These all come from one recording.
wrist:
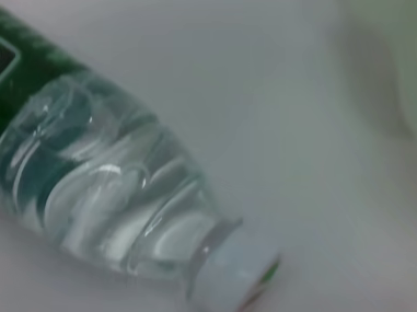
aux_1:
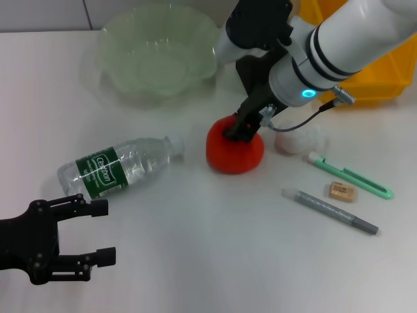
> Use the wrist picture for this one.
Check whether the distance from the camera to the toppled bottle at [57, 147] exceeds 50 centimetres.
no
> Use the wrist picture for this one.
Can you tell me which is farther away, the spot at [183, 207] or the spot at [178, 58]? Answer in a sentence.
Comparing the spot at [183, 207] with the spot at [178, 58], the object at greater depth is the spot at [178, 58].
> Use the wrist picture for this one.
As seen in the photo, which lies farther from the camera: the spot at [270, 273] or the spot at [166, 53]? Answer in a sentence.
Between the spot at [270, 273] and the spot at [166, 53], the one lying at greater depth is the spot at [166, 53].
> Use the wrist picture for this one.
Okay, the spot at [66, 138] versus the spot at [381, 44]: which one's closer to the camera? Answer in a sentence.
In the depth comparison of the spot at [66, 138] and the spot at [381, 44], the closer one is the spot at [66, 138].
